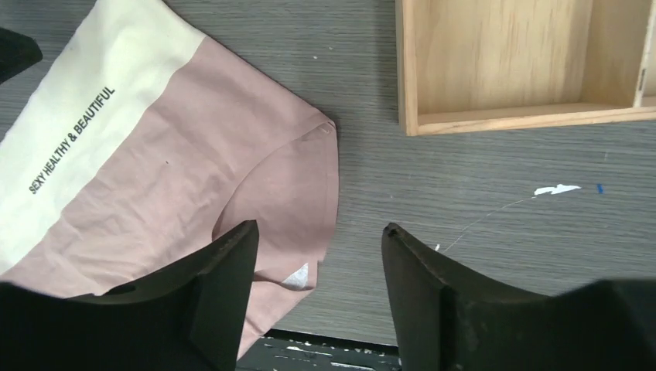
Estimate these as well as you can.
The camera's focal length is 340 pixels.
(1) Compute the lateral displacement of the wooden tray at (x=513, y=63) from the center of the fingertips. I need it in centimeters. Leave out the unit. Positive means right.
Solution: +12.1
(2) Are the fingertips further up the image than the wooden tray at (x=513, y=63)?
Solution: no
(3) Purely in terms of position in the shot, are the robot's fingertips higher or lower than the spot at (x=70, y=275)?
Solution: higher
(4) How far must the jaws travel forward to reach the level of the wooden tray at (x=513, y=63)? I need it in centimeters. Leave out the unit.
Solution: 11.1
